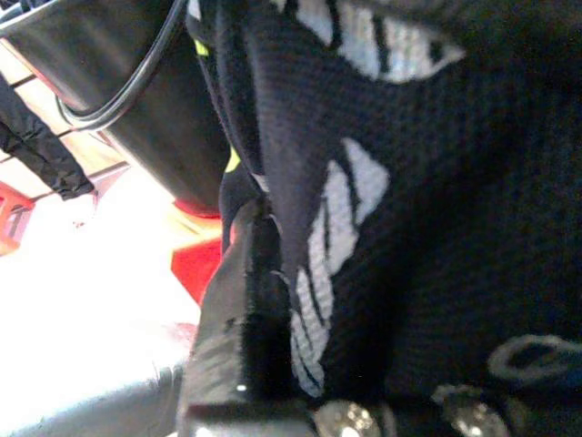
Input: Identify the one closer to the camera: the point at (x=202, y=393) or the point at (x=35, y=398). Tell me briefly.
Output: The point at (x=202, y=393), by the look of it.
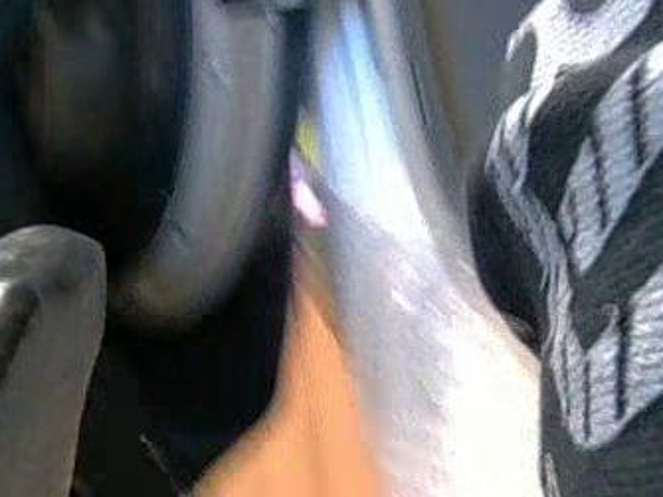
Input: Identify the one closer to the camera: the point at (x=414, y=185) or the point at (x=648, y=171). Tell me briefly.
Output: The point at (x=648, y=171), by the look of it.
